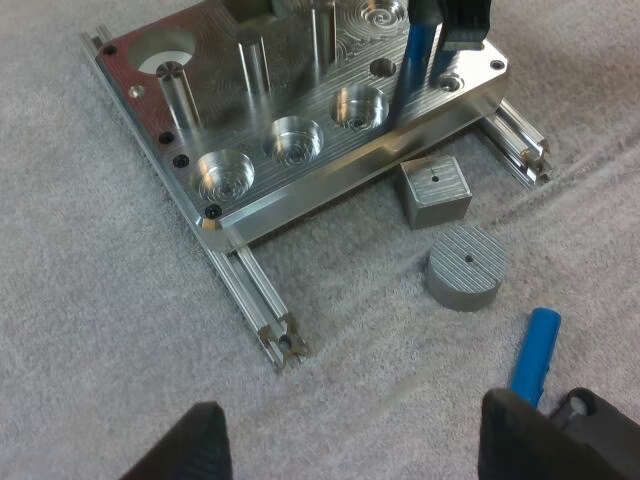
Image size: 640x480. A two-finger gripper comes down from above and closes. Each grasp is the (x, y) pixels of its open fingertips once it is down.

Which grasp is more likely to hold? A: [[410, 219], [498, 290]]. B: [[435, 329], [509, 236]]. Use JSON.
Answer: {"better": "B", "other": "blocked"}

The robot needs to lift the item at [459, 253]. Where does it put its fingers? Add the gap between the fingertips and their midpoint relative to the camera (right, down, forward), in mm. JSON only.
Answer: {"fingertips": [[412, 256], [514, 293]], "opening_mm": 70, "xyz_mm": [86, 16, 404]}

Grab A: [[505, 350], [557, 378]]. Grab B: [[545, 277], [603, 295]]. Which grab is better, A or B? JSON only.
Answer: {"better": "A", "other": "misses"}

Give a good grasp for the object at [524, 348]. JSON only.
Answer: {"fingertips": [[501, 343], [566, 368]]}

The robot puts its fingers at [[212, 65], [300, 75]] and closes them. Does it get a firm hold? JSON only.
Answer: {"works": true}

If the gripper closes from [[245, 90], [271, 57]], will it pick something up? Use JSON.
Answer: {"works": true}

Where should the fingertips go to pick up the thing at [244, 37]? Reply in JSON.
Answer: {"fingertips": [[228, 76], [282, 68]]}

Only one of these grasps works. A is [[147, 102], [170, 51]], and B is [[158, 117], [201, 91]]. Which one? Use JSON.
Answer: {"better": "B", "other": "slips"}

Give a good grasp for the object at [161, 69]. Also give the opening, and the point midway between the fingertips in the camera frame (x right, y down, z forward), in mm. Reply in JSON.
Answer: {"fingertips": [[151, 112], [210, 96]], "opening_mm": 39, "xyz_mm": [-98, -95, 395]}

